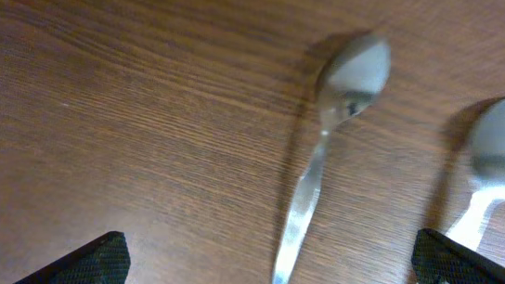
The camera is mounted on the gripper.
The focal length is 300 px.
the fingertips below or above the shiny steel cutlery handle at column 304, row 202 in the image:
Below.
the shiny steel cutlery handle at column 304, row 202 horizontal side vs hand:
Right.
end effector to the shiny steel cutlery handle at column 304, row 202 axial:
5.0 centimeters.
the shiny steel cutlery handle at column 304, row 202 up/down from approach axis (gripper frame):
Down 2.1 centimeters.
